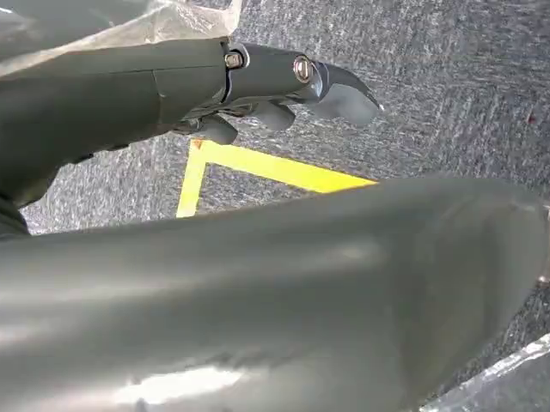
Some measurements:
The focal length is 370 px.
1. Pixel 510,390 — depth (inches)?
21.0 in from the camera.
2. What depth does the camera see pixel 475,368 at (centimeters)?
55.1 cm.
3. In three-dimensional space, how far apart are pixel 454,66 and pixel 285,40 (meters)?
Straight line: 0.277 m.
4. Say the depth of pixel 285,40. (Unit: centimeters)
It's roughly 63.9 cm from the lens.
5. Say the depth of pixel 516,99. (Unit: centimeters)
About 50.6 cm from the camera.
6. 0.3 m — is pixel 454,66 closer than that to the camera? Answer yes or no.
No
